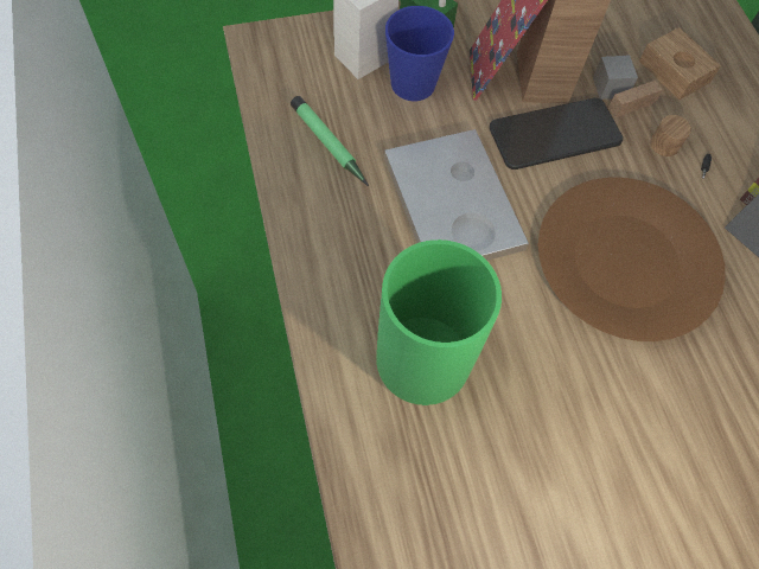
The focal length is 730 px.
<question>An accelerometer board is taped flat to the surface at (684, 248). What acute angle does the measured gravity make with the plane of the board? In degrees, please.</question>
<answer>69 degrees</answer>
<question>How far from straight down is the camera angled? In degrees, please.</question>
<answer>27 degrees</answer>
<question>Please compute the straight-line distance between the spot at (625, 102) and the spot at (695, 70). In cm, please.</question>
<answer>10.6 centimetres</answer>
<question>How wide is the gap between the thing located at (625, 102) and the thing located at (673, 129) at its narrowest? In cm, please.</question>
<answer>4.1 centimetres</answer>
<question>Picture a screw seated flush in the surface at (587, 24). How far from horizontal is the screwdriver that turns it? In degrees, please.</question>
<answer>0 degrees</answer>
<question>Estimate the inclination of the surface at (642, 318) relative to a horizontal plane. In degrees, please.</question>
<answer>18 degrees</answer>
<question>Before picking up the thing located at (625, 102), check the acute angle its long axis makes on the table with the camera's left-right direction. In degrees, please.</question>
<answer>25 degrees</answer>
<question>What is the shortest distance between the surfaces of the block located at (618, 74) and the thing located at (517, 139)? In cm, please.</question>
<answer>0.5 centimetres</answer>
